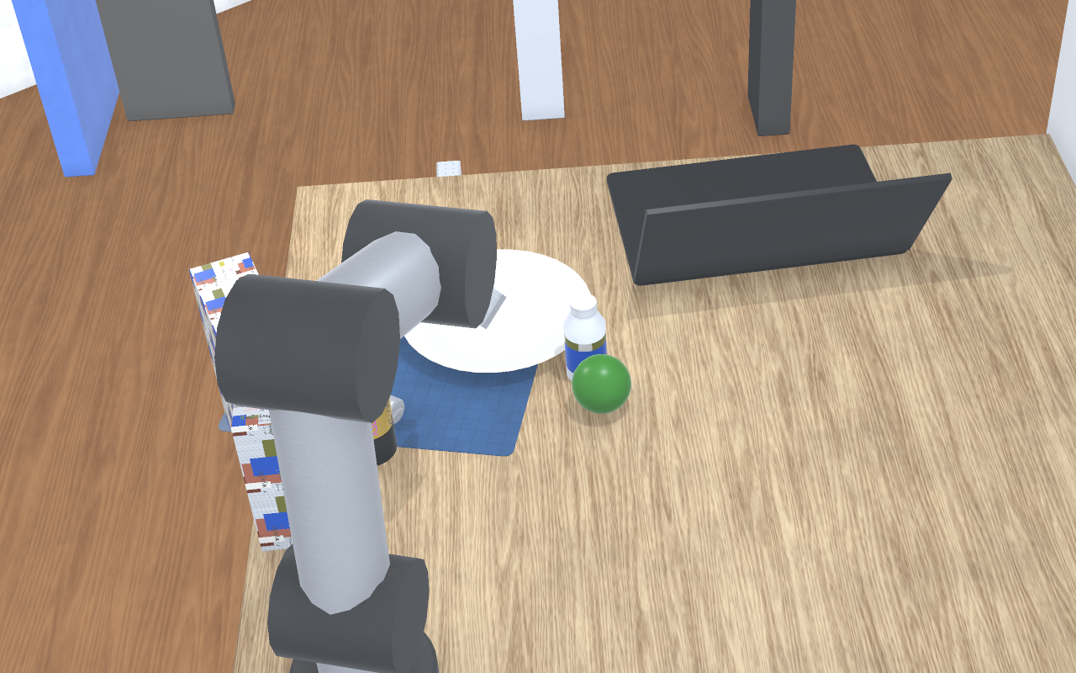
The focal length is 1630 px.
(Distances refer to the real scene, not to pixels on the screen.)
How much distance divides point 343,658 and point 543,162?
2.40m

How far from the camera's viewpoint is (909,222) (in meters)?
1.92

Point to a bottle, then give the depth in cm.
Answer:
[583, 331], 181.9 cm

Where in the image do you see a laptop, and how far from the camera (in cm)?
(768, 218), 184.9 cm

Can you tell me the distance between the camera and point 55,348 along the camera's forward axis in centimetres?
332.3

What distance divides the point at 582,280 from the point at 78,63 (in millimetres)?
2144

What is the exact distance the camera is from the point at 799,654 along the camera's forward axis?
155.8 cm

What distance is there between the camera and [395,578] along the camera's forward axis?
1431 millimetres

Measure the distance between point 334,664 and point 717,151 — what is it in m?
2.45

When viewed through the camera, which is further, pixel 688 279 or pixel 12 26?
pixel 12 26

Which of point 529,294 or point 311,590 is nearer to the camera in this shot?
point 311,590

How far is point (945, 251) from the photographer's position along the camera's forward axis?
2.02m

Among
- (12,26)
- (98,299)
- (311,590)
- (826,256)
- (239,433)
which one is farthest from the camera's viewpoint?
(12,26)

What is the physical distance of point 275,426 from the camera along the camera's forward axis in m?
1.32

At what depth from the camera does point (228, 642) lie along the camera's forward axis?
271.0cm

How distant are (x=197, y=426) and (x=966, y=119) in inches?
74.30

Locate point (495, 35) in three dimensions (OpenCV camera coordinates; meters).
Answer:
(-0.109, -0.773, 4.180)

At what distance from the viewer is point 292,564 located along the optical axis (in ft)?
4.76

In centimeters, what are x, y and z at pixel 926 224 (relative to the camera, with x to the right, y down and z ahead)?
(49.3, -14.2, 206.1)
